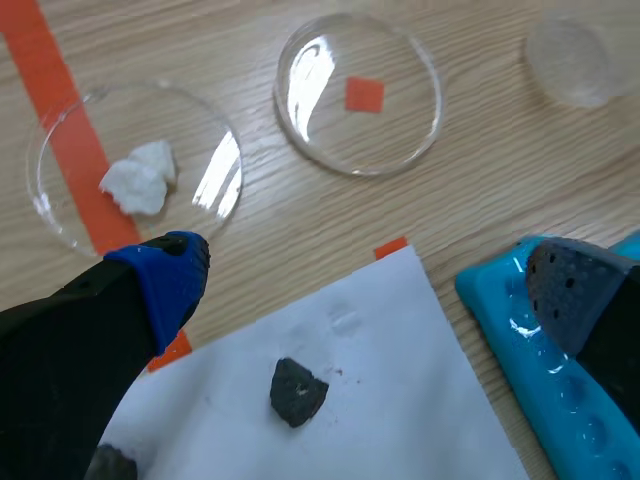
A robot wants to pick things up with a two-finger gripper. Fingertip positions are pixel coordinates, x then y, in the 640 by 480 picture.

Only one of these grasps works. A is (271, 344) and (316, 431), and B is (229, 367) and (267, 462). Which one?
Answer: A

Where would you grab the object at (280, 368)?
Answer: [[253, 424], [336, 356]]

